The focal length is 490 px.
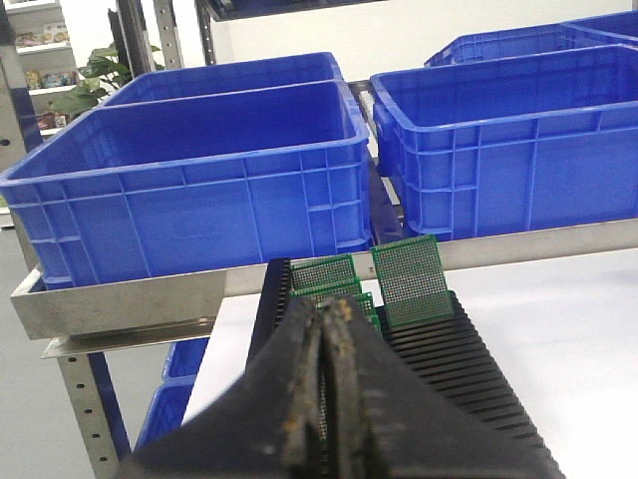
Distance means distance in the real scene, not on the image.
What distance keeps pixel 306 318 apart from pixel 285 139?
29.99 inches

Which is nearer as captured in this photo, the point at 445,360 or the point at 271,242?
the point at 445,360

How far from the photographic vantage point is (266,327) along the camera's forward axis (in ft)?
1.171

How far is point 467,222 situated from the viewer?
1.955 feet

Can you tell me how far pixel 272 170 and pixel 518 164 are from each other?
0.282 metres

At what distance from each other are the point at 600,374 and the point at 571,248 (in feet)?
0.791

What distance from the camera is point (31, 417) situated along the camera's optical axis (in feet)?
5.314

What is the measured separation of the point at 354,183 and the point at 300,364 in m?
0.484

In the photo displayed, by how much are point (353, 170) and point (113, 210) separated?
0.917ft

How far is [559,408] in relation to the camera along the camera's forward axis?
1.202 feet

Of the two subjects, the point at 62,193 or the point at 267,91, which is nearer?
the point at 62,193

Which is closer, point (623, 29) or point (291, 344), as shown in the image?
point (291, 344)

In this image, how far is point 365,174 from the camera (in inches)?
22.83

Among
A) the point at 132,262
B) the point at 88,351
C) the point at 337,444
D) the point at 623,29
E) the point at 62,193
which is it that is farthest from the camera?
the point at 623,29

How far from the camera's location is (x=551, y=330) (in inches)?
18.03

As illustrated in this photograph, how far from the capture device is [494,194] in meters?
0.581

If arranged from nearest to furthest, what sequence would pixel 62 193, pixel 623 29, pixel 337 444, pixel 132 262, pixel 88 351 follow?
pixel 337 444 < pixel 62 193 < pixel 132 262 < pixel 88 351 < pixel 623 29

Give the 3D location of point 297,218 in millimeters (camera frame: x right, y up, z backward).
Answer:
(-27, -1, -584)

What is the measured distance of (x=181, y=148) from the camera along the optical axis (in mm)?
851

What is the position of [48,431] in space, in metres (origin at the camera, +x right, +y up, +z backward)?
(-0.851, -0.671, -1.543)

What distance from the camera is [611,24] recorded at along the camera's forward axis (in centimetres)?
107.0

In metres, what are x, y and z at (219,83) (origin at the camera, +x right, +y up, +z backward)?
(-0.226, 0.302, -1.106)

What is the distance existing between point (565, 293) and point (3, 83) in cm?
75.2
